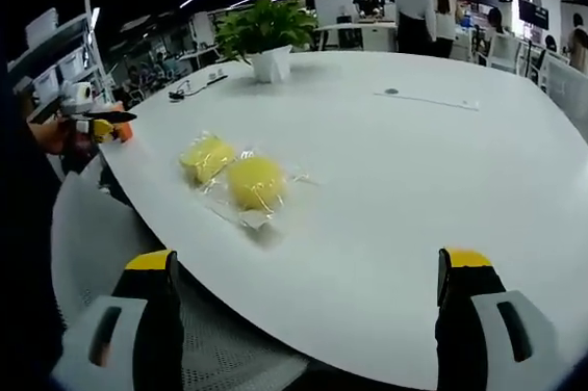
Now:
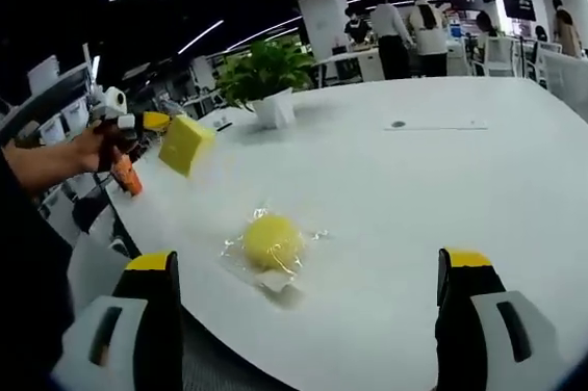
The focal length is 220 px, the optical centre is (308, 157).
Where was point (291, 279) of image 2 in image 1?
[269, 217]
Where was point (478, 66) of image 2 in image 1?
[481, 58]
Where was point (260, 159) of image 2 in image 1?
[252, 109]
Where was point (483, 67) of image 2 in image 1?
[486, 60]
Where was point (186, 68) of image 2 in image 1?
[186, 22]
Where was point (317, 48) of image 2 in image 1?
[322, 15]
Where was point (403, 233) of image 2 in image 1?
[383, 186]
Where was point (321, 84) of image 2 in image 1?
[320, 48]
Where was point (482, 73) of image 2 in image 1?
[484, 64]
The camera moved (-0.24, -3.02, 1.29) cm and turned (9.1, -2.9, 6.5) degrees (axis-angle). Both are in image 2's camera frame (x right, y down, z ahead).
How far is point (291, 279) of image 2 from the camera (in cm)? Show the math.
In image 1: (269, 217)
Lens distortion: too large to triangulate
Depth by eye ≈ 25.7 cm
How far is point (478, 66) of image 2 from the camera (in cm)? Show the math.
In image 1: (481, 58)
Lens distortion: too large to triangulate
Depth by eye ≈ 182.5 cm
